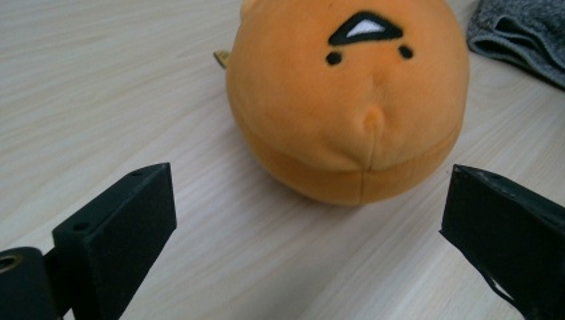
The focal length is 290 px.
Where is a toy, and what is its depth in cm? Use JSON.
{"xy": [347, 100], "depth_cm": 11.4}
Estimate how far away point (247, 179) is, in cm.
18.2
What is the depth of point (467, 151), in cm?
21.6
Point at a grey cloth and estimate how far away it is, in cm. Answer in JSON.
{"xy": [520, 34], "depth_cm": 27.7}
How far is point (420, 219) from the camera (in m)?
0.180
